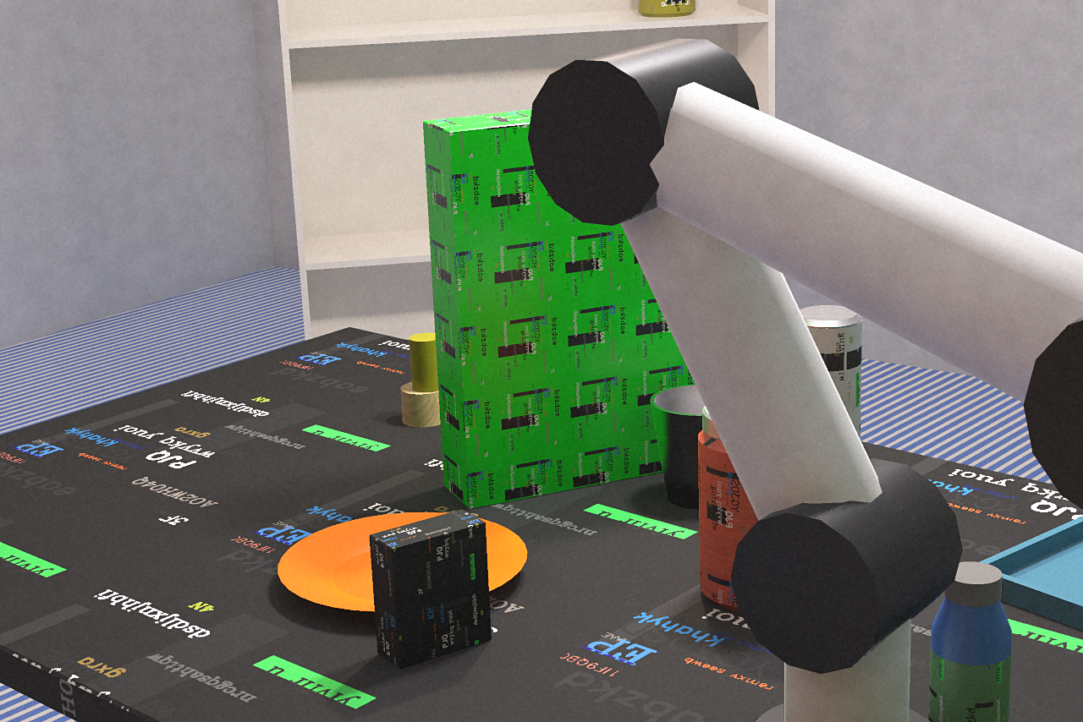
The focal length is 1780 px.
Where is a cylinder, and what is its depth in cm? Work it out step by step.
Location: (423, 363)
Opposite edges: (421, 333), (425, 392)
Span in the image = sqrt((425 - 421)^2 + (392 - 333)^2) = 59 px
Actual span: about 5.2 cm
Depth = focal length * actual span / span in the image = 1780 * 5.2 / 59 = 156.9 cm
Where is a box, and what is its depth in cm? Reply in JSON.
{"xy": [535, 326], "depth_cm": 134.6}
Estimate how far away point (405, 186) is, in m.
2.747
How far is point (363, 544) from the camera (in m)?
1.287
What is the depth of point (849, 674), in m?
0.889
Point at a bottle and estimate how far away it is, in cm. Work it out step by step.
Location: (970, 649)
Opposite edges: (931, 641), (1011, 643)
Span in the image = sqrt((1011 - 931)^2 + (643 - 641)^2) = 80 px
Actual span: about 4.2 cm
Depth = focal length * actual span / span in the image = 1780 * 4.2 / 80 = 93.5 cm
